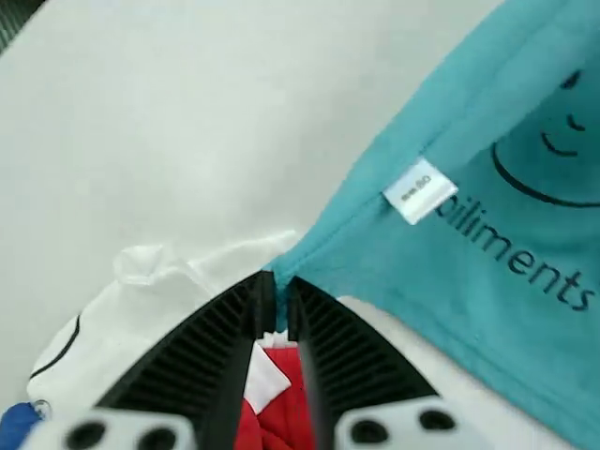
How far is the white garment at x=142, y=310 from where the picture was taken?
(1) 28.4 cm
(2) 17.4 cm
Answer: 1
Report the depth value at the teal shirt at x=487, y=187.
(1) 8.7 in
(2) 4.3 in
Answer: 1
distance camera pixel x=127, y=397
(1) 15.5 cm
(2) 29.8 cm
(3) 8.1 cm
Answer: 3
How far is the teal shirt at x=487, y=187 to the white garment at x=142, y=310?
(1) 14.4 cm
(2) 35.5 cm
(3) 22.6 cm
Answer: 3
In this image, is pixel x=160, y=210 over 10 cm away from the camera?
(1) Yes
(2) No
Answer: 1
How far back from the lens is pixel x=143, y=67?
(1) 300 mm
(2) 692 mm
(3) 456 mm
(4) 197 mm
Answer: 1
